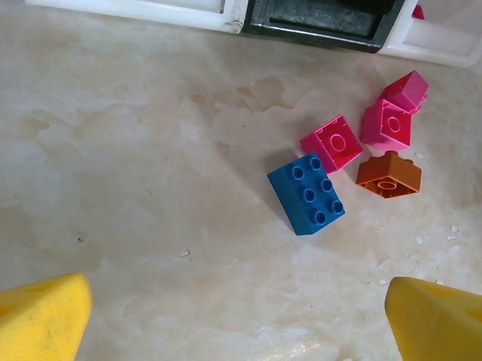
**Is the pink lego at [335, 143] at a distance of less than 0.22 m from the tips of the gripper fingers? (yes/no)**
Yes

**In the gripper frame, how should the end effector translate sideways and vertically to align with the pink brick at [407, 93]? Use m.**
Go 0.135 m right and 0.033 m up.

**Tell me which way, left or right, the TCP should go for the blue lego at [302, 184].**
Looks like right.

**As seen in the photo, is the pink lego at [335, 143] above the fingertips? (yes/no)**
Yes.

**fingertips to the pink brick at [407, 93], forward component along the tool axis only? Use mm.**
I'd say 173 mm.

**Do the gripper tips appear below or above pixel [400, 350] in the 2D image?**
In the 2D image, the gripper tips are above pixel [400, 350].

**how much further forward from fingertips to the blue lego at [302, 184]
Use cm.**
About 10.4 cm, forward only.

